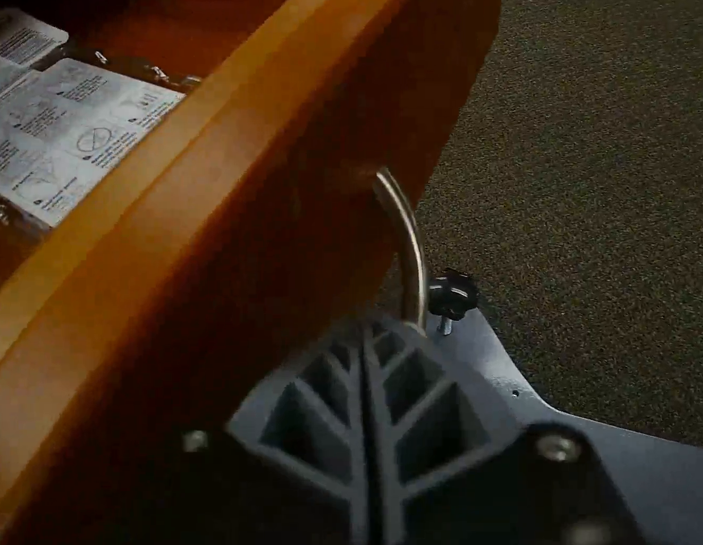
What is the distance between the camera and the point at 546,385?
2.189 feet

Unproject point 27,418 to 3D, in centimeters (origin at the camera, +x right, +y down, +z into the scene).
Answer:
(-4.5, 2.1, 7.0)

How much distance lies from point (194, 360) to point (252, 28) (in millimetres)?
232

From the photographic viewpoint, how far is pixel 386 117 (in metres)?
0.141

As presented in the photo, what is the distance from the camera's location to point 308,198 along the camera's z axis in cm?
11.2

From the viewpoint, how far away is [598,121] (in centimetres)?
94.3

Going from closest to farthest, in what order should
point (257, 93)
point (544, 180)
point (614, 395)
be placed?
1. point (257, 93)
2. point (614, 395)
3. point (544, 180)

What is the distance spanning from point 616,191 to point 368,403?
895 mm

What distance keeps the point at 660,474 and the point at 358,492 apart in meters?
0.559

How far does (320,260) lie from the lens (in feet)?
0.413

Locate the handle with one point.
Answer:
[403, 241]

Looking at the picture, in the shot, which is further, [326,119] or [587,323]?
[587,323]

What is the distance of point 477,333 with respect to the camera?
2.003 feet

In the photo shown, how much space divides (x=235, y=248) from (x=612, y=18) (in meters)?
1.407

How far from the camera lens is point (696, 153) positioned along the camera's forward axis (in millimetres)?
872

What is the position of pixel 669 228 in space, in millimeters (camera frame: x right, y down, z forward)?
(517, -62, 785)

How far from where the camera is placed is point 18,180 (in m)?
0.171

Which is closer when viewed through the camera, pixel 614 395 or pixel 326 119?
pixel 326 119
